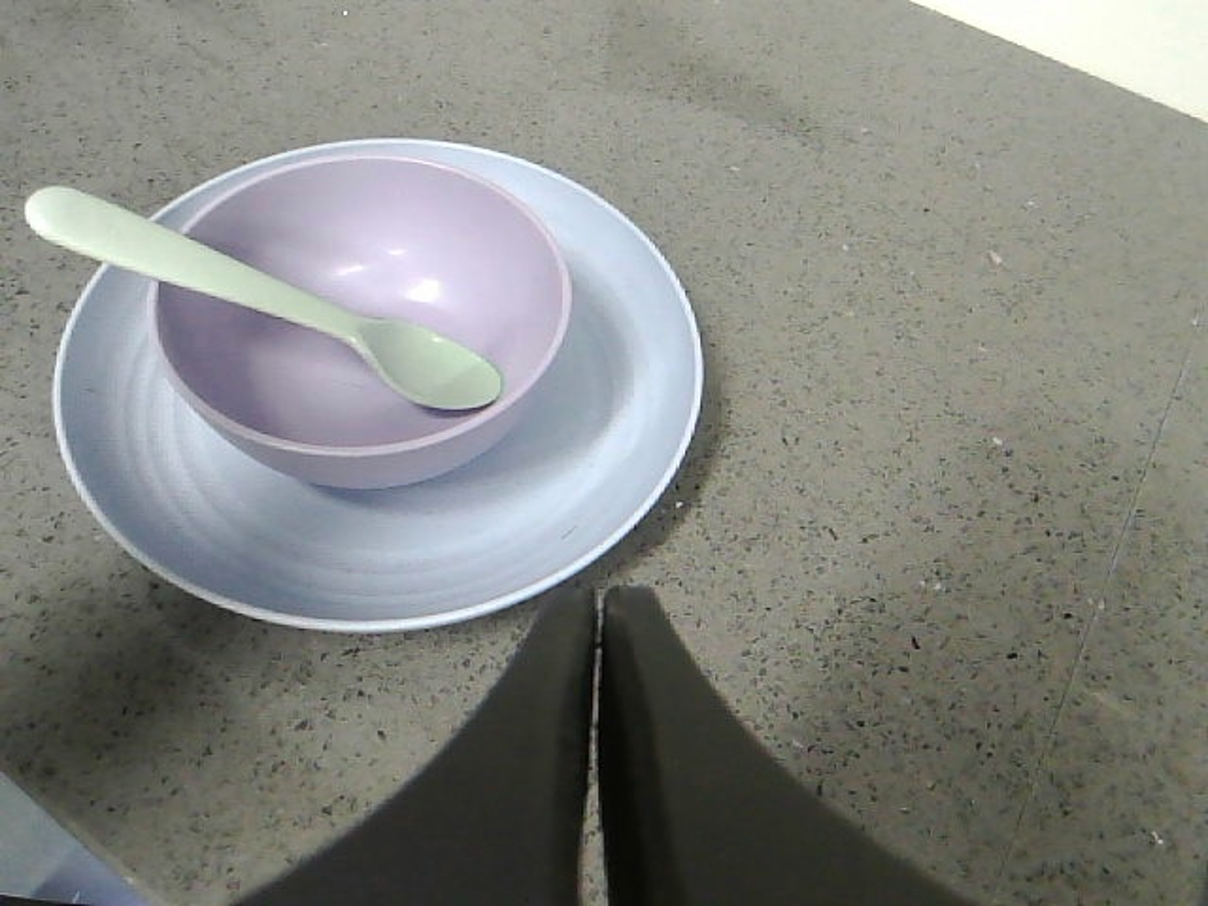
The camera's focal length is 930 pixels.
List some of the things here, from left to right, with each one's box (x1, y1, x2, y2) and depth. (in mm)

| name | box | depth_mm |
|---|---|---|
| light green spoon | [25, 187, 502, 410] | 350 |
| light blue plate | [55, 140, 702, 632] | 358 |
| light purple bowl | [151, 153, 572, 489] | 378 |

